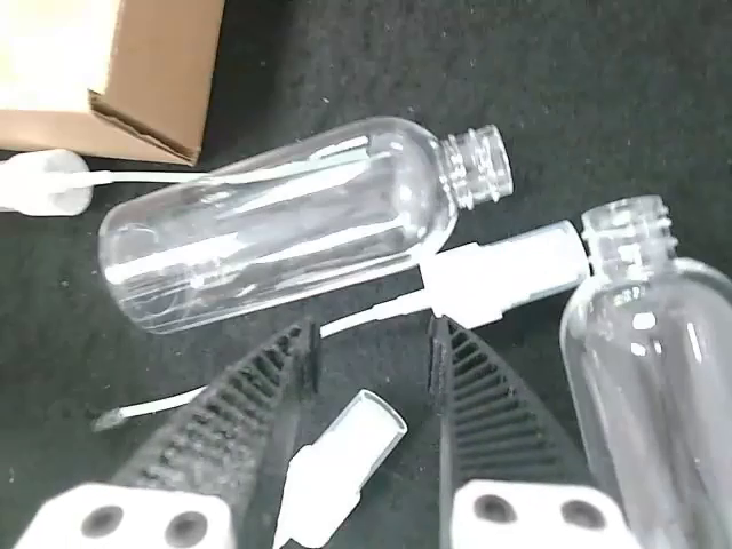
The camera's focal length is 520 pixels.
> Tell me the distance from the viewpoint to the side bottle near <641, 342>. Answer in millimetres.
121
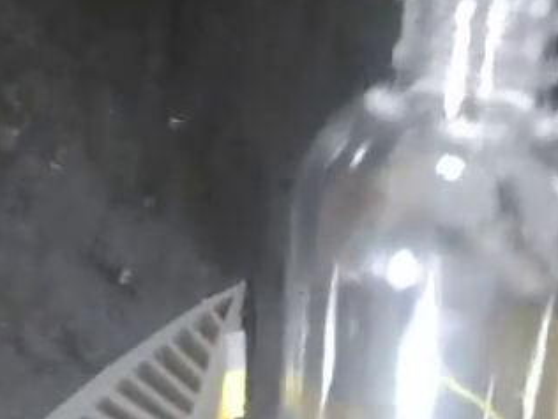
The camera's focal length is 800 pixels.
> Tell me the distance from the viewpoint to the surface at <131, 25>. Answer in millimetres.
124
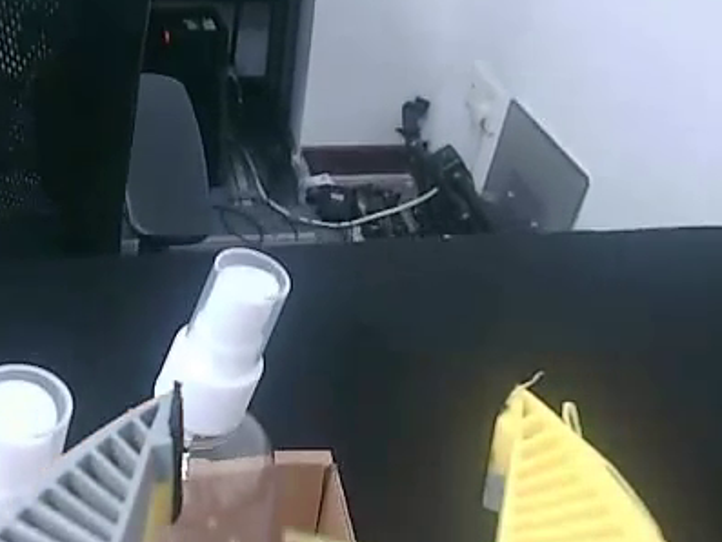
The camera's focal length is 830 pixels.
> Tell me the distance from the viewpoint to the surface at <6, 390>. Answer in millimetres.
136
